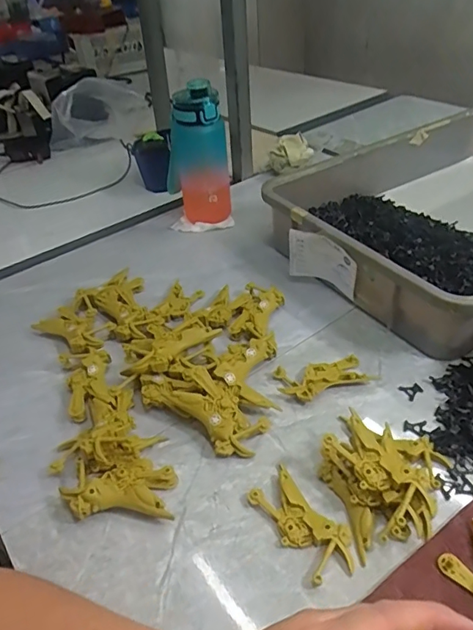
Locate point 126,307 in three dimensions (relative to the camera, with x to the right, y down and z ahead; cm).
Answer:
(-14.4, -1.0, 63.6)

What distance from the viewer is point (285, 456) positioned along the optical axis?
466 mm

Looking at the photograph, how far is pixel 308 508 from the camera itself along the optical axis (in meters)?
0.414

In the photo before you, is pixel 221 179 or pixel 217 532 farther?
pixel 221 179

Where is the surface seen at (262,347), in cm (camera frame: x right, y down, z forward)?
(3.0, 3.7, 55.4)

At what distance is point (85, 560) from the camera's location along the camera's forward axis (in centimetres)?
40.5

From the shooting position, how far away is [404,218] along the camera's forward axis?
29.04 inches

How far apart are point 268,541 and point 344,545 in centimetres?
6.2

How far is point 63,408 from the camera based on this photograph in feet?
1.749

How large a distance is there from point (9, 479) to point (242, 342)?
28.5 cm

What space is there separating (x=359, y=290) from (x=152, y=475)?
334 millimetres

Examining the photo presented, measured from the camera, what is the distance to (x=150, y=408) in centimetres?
52.5

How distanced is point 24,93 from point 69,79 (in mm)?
218

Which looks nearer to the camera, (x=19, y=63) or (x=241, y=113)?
(x=241, y=113)

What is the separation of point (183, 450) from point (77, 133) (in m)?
0.921

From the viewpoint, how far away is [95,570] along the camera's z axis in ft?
1.304

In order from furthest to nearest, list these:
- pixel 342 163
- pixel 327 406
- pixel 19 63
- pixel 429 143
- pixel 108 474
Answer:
pixel 19 63, pixel 429 143, pixel 342 163, pixel 327 406, pixel 108 474

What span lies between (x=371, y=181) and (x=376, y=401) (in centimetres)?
47.8

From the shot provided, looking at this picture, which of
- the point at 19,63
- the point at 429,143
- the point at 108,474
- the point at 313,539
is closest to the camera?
the point at 313,539

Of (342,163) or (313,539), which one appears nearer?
(313,539)

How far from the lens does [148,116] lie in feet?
4.060

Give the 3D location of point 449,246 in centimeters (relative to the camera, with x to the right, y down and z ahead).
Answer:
(29.5, -9.4, 67.4)

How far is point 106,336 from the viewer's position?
0.611 meters
